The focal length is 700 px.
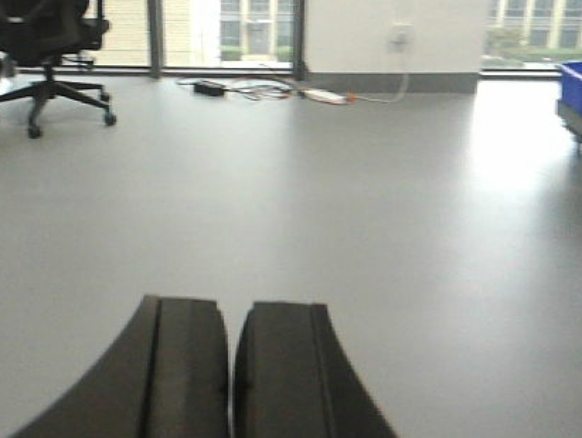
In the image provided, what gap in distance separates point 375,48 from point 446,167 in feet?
3.67

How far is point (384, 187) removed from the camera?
2.59m

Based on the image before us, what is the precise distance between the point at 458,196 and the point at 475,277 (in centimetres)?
55.4

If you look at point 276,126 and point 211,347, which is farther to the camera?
point 276,126

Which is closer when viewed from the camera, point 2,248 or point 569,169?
point 2,248

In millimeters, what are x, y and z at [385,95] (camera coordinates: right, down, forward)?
(484, -632, 3653)

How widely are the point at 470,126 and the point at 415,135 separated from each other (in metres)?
0.29

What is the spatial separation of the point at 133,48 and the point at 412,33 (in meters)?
1.50

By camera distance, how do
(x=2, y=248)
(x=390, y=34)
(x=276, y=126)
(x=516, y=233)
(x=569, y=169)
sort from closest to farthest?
1. (x=2, y=248)
2. (x=516, y=233)
3. (x=569, y=169)
4. (x=276, y=126)
5. (x=390, y=34)

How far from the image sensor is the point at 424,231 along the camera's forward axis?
2273 millimetres

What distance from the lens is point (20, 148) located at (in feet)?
9.25

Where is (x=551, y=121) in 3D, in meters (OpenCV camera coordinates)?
(1.164, -0.444, 3.315)

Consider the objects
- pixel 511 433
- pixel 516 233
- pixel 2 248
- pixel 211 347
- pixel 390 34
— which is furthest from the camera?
pixel 390 34

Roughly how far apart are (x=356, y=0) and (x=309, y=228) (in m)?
1.74

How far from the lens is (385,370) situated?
1642mm

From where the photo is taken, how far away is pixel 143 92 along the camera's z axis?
3.58m

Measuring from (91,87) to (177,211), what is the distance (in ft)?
4.40

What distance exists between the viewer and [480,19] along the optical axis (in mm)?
3568

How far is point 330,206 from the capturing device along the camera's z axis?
2.42 m

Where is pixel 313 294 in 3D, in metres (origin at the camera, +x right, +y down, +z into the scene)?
(0.061, 0.201, 1.908)

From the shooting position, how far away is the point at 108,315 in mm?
1771

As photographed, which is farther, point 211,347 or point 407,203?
point 407,203

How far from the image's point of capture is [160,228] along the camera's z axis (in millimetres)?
2220
